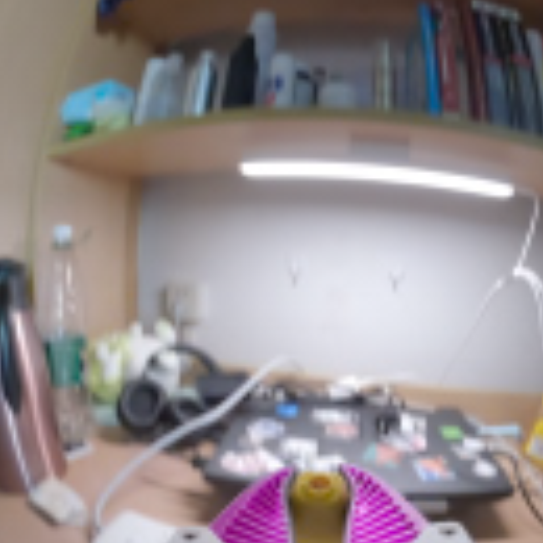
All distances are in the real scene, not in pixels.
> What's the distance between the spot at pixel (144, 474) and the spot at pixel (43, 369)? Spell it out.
Nineteen centimetres
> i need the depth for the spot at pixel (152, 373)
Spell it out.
Fifty-eight centimetres
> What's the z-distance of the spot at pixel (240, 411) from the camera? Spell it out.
Fifty-one centimetres
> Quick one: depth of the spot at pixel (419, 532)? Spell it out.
Eight centimetres
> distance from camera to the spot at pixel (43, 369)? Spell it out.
Thirty-eight centimetres
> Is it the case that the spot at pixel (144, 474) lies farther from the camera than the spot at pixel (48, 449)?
Yes
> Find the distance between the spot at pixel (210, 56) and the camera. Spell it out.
Forty-four centimetres
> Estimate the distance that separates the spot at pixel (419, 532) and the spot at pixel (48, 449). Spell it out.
Forty-four centimetres
